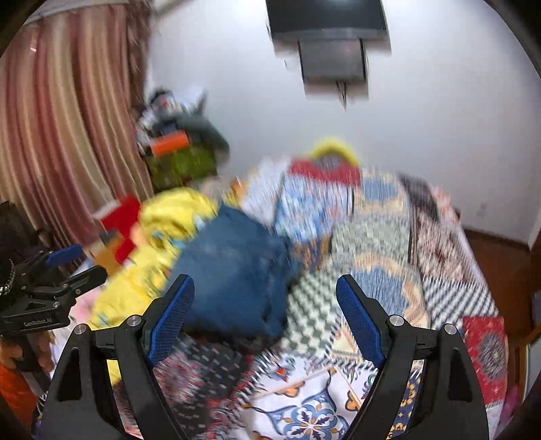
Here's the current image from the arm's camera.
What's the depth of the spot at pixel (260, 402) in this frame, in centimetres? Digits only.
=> 20.0
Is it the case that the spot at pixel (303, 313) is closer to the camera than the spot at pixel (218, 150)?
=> Yes.
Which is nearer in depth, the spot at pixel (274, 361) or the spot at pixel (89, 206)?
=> spot at pixel (274, 361)
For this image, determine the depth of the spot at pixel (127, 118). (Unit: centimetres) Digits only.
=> 128.2
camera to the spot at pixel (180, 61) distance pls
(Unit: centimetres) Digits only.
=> 129.5
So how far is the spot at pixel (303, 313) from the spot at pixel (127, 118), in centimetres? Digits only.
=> 184.0
